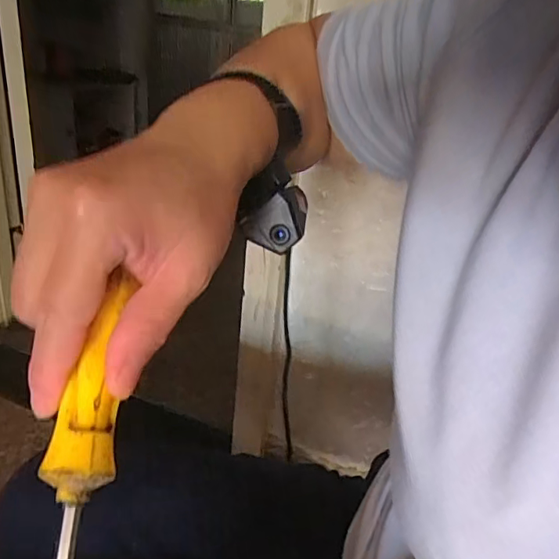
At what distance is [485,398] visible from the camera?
20.8 centimetres

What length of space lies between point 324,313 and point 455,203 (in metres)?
0.491

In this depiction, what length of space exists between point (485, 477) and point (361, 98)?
0.217 meters

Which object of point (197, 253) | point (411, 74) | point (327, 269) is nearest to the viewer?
point (197, 253)

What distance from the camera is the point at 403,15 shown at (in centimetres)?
28.4

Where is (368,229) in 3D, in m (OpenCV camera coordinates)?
(0.115, -0.064, 0.664)

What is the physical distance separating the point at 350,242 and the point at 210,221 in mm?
482

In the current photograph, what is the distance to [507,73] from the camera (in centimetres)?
22.0

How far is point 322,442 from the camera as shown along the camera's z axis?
776 mm

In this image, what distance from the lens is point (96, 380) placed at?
0.646 ft

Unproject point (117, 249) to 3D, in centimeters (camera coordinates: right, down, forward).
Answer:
(-5.9, -1.1, 18.6)

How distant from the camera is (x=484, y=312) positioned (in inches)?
8.38

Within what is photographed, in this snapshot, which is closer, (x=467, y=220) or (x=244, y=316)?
(x=467, y=220)

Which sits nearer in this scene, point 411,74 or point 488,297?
point 488,297

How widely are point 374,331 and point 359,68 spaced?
0.454 meters

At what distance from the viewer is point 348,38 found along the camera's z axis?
12.44 inches

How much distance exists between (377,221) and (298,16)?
256mm

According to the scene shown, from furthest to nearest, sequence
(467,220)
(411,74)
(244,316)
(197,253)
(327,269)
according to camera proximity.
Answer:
1. (244,316)
2. (327,269)
3. (411,74)
4. (467,220)
5. (197,253)

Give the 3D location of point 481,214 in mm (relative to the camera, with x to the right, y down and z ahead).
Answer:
(90, -29, 230)

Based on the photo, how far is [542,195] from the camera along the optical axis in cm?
20.3

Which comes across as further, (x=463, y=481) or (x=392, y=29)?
(x=392, y=29)

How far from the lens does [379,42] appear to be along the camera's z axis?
0.296 meters

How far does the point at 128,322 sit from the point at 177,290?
0.075 feet
